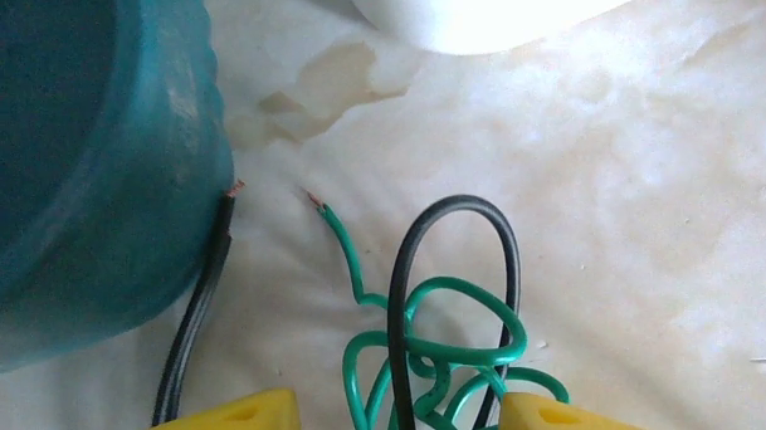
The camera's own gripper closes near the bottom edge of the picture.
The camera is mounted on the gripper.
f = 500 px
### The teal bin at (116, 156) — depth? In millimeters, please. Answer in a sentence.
Seen from the camera, the teal bin lies at a depth of 78mm.

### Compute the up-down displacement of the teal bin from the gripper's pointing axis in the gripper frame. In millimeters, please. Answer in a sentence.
In the wrist camera image, the vertical offset of the teal bin from the gripper's pointing line is 49mm up.

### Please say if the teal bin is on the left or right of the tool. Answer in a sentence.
To line up with the teal bin, the gripper must shift left.

